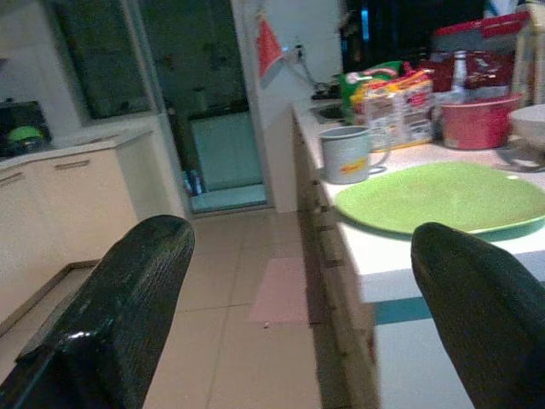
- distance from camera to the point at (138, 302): 0.066 metres
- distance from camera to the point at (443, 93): 0.677 metres
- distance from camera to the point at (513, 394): 0.063 metres
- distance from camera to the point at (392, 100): 0.667 metres
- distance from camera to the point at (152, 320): 0.073 metres
